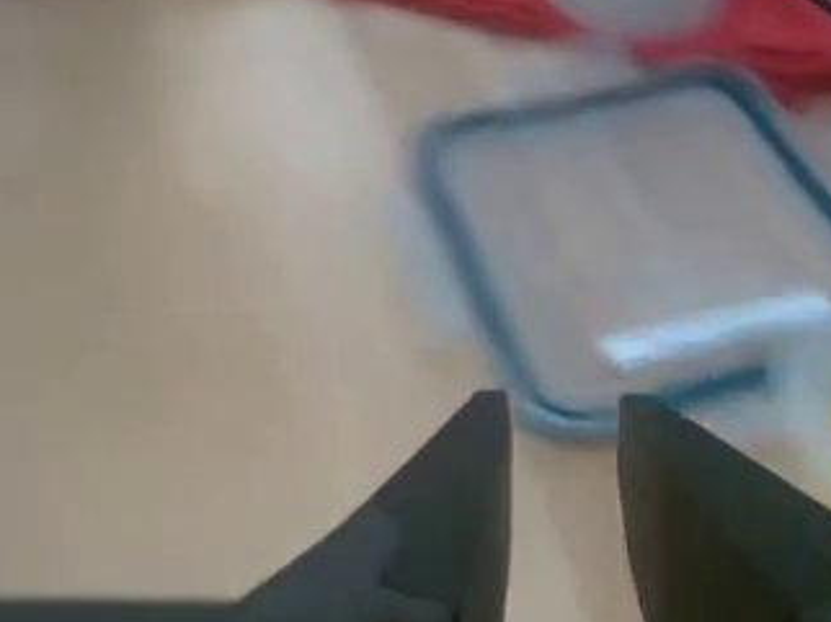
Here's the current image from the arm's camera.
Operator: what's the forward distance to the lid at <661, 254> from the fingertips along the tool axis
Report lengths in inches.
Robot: 9.3 in
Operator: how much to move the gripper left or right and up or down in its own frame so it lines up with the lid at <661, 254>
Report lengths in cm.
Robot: 5.8 cm to the right / 4.6 cm down
